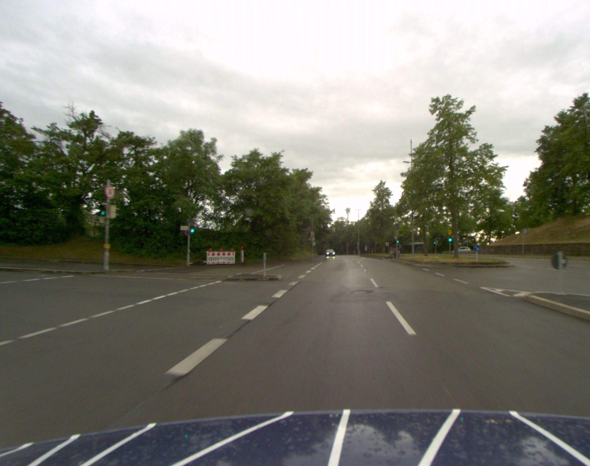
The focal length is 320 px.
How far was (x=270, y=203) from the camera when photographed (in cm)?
3046

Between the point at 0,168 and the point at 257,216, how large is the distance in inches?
649

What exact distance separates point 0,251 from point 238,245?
14.9 metres

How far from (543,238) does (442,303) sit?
34.6 m

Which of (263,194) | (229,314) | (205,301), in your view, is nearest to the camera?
(229,314)

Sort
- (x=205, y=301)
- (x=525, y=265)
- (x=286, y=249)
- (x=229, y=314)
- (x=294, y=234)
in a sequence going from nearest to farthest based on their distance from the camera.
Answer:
(x=229, y=314), (x=205, y=301), (x=525, y=265), (x=286, y=249), (x=294, y=234)

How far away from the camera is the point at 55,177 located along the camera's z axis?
2433 centimetres

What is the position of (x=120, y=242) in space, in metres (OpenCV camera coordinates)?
(-12.67, 0.78, 26.82)

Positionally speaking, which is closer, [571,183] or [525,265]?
[525,265]

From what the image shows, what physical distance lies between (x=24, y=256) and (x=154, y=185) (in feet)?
29.9

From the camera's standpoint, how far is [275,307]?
9108 mm

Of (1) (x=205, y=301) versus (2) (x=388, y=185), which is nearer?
(1) (x=205, y=301)

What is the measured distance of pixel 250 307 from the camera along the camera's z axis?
9132 mm

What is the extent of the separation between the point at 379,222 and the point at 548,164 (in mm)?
23359

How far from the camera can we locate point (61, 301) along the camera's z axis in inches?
369

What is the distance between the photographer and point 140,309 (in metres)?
8.60

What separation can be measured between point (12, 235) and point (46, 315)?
21957 millimetres

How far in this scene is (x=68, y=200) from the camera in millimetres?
28381

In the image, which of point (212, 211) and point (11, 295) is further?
point (212, 211)

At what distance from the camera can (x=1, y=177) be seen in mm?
25134

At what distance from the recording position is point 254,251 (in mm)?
29336

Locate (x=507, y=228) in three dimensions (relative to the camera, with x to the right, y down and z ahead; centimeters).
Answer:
(4529, -105, 6265)

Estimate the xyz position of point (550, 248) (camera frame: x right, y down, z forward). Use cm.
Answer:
(2589, 153, 2902)
